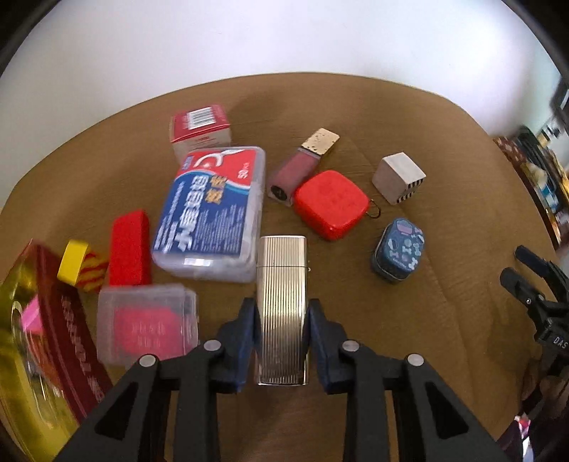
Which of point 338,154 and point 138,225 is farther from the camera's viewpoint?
point 338,154

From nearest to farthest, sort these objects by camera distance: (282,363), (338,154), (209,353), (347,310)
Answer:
1. (209,353)
2. (282,363)
3. (347,310)
4. (338,154)

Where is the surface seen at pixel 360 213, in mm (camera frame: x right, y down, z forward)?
(53, -20, 141)

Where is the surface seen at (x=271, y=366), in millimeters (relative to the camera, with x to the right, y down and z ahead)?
(-5, 60, 95)

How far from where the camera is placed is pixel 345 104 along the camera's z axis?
8.81 inches

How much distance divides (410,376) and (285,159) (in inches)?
6.71

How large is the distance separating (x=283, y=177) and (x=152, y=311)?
12.3 centimetres

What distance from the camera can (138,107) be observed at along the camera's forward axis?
218 millimetres

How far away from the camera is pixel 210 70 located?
244 mm

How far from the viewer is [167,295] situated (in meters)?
0.103

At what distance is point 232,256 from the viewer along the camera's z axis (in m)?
0.111

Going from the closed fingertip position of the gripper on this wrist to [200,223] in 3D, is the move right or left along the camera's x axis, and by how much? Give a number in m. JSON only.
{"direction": "left", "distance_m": 0.046}

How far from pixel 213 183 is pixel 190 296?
0.226 ft

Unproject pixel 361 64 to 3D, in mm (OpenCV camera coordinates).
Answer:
(144, -324, 276)

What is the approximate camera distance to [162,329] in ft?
0.313

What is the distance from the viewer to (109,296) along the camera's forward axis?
99 mm

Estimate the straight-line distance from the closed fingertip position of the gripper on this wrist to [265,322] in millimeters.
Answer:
30

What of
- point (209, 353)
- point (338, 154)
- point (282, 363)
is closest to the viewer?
point (209, 353)

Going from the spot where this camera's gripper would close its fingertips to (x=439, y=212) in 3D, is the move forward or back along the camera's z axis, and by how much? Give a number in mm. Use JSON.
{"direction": "forward", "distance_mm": 36}

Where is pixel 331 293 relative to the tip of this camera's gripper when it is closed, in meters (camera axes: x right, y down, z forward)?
(0.031, -0.004, 0.002)

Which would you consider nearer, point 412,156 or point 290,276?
point 290,276

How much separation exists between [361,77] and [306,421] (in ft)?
1.471

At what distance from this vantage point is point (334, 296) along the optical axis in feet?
0.431

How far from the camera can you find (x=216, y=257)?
0.110 meters

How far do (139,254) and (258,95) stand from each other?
0.218m

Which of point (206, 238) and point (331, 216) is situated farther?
point (331, 216)

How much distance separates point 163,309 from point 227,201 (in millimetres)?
70
